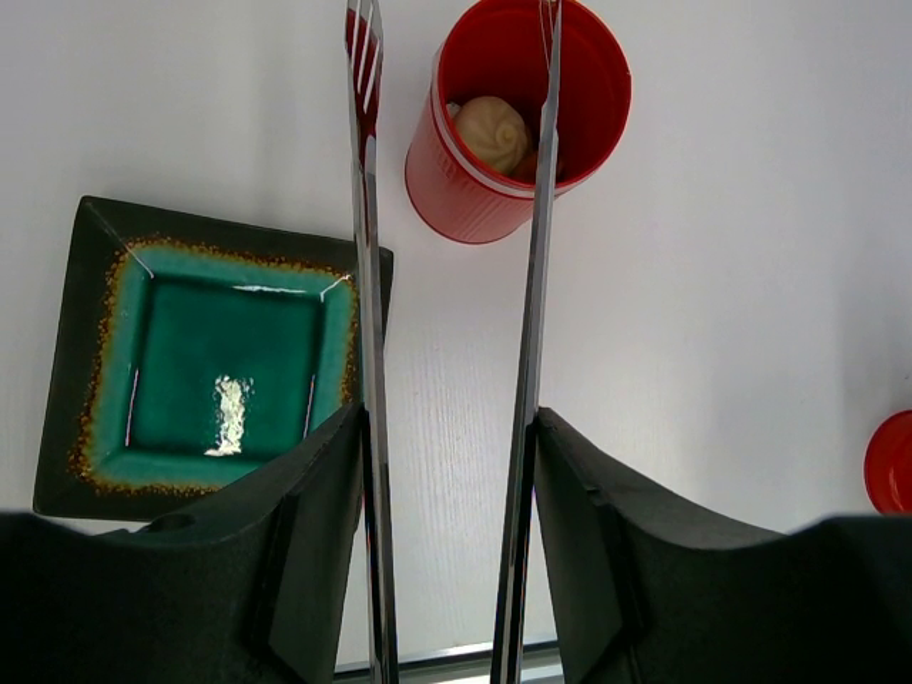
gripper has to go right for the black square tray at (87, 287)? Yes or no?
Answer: no
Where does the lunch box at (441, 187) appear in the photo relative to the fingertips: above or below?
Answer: above
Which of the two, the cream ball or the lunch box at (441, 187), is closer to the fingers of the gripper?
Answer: lunch box
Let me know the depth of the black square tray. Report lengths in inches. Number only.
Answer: 14.0
